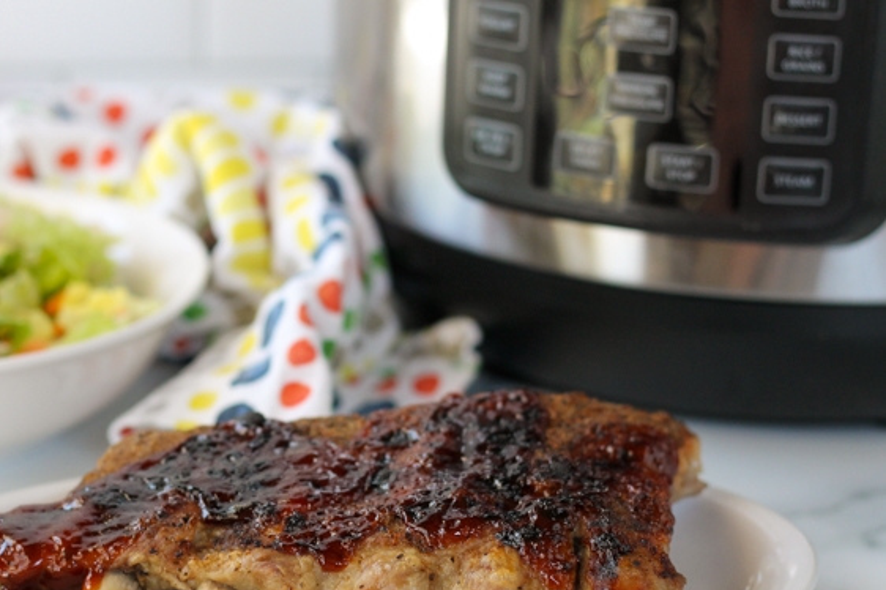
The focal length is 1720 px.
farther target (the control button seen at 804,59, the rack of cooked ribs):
the control button
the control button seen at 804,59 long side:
0.024 m
